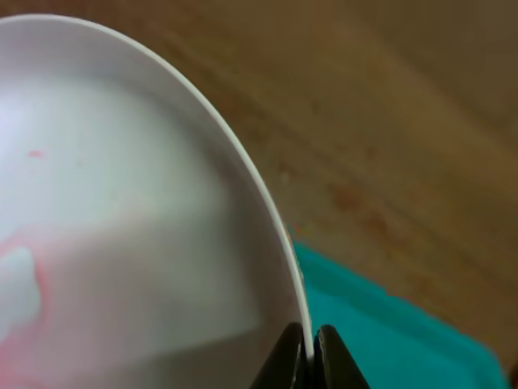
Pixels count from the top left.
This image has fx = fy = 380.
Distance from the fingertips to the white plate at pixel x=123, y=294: 0.064 meters.
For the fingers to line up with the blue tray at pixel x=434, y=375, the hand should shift 0.084 meters right.
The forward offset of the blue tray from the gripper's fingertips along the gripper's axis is 0.112 meters.
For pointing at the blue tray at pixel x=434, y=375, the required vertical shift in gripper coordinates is down.
